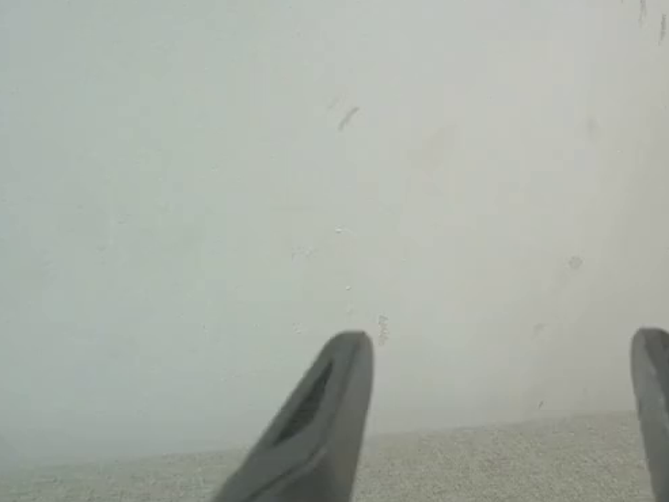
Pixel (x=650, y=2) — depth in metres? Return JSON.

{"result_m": 0.355}

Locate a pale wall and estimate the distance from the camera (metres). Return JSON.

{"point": [478, 50], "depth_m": 0.357}

